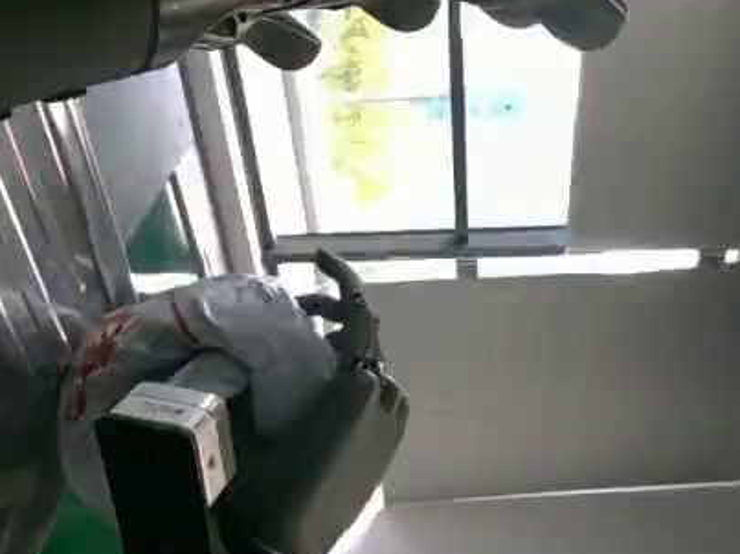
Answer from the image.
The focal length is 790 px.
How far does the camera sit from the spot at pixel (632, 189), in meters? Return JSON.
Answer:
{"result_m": 2.080}
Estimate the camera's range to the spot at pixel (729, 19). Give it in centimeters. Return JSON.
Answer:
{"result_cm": 185.2}
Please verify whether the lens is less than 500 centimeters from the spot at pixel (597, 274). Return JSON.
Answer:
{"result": true}
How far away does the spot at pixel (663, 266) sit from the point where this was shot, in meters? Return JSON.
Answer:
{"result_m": 2.244}
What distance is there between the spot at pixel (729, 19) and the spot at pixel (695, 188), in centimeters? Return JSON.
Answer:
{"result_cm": 44.4}
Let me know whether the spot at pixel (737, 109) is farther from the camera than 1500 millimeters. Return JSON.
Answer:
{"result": true}
